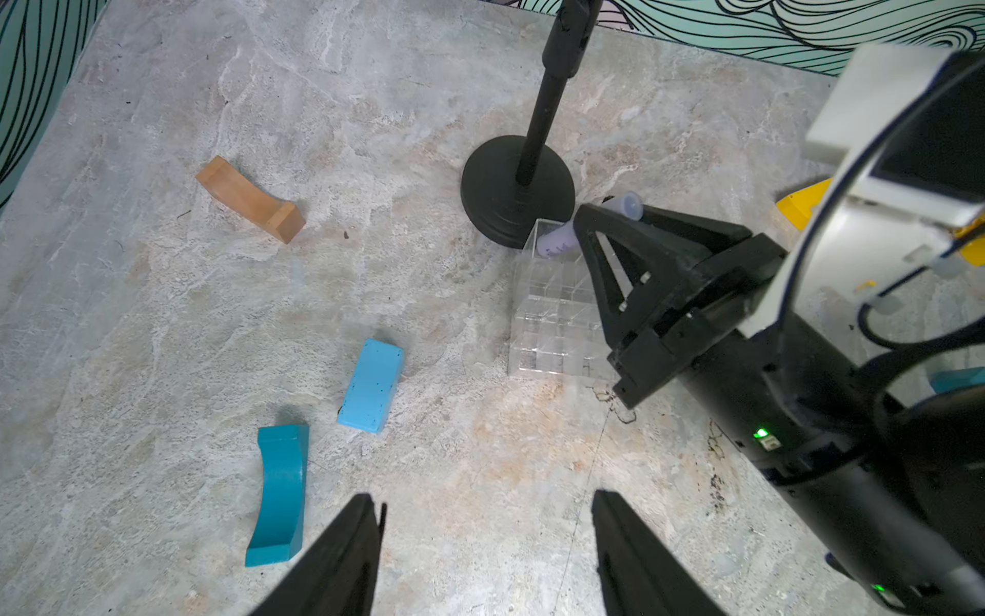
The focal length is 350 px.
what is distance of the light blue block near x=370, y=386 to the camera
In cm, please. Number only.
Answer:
24.0
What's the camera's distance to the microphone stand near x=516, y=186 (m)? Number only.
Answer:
0.320
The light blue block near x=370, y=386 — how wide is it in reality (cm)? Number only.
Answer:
3.1
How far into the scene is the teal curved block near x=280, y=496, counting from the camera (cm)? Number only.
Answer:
23.1
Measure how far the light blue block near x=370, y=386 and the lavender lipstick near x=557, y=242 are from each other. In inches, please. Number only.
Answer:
6.3
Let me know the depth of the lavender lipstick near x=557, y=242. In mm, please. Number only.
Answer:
237
